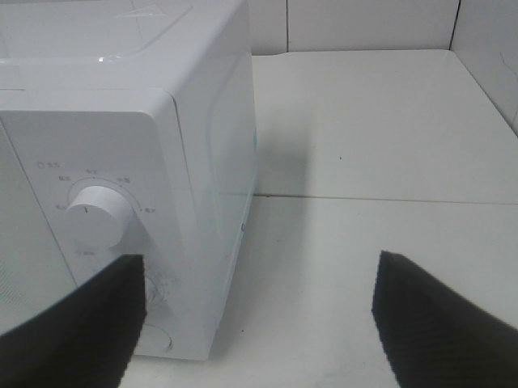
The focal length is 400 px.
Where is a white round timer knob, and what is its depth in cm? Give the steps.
Pixel: (99, 214)
Opposite edges: (82, 244), (112, 189)
Apparent size = √((112 − 82)² + (244 − 189)²) = 63 px
Physical size ≈ 4.2 cm
Depth = focal length × physical size / apparent size = 400 × 4.2 / 63 = 26.7 cm
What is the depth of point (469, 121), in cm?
70.3
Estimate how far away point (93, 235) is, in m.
0.25
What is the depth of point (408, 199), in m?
0.54
